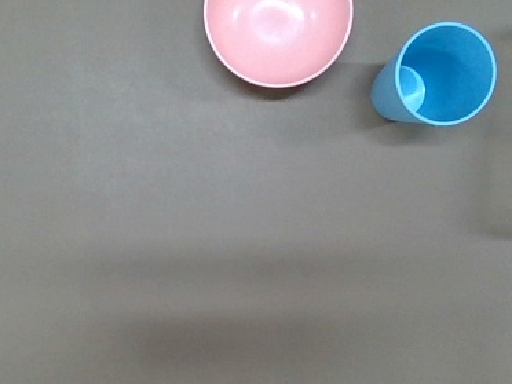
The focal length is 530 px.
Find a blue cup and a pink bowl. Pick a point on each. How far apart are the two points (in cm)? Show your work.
Blue cup: at (441, 79), depth ~ 50.6 cm
Pink bowl: at (278, 3), depth ~ 51.9 cm
Offset across the image ~ 17.2 cm
Depth offset = 51.9 - 50.6 = 1.3 cm
Straight-line distance = sqrt(offset across the image**2 + depth offset**2) = sqrt(17.2**2 + 1.3**2) = 17.2 cm
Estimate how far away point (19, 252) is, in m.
0.560
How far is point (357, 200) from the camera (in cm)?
55.1
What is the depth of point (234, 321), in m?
0.565
